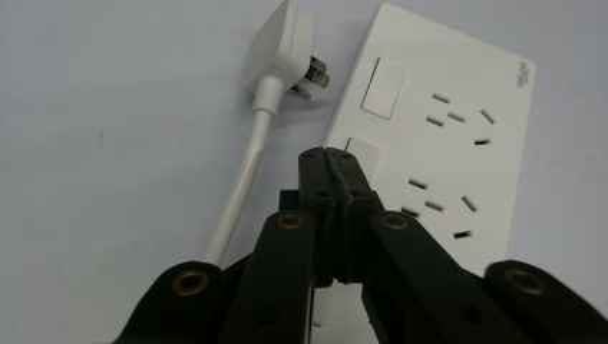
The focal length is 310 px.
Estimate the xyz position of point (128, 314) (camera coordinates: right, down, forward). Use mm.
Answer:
(-72, 59, 127)

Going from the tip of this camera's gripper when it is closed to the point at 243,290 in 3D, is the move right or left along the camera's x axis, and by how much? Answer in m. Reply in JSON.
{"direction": "left", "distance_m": 0.021}

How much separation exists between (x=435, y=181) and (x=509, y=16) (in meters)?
0.142

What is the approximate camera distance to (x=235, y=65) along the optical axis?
16.4cm

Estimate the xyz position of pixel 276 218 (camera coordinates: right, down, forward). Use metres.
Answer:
(-0.007, 0.011, 0.075)

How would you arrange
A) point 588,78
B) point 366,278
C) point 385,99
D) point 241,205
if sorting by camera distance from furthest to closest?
point 588,78
point 385,99
point 241,205
point 366,278

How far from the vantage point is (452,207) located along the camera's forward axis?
12.9 centimetres

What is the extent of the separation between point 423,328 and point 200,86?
5.78 inches

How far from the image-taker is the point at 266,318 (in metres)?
0.051

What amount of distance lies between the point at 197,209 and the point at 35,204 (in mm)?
69

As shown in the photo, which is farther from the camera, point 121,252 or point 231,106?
point 231,106

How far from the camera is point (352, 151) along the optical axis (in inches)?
5.11

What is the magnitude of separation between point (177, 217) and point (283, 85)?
0.248 feet

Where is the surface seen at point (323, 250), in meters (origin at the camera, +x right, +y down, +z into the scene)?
(0.005, 0.020, 0.082)

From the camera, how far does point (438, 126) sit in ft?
0.454

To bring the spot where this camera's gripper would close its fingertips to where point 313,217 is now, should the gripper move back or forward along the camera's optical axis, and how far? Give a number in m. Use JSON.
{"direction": "back", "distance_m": 0.031}

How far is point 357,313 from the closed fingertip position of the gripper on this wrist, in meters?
0.051

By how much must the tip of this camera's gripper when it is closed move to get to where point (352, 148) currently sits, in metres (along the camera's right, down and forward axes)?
(0.010, -0.012, 0.019)

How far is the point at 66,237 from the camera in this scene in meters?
0.132

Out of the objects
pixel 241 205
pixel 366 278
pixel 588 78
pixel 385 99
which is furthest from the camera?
pixel 588 78

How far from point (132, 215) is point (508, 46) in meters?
0.228

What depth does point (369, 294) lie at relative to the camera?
0.077m

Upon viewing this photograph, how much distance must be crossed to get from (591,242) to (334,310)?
0.145 meters

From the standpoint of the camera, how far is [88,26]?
0.160m

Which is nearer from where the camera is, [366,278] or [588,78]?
[366,278]

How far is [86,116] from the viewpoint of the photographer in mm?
147

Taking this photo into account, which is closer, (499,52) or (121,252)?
(121,252)
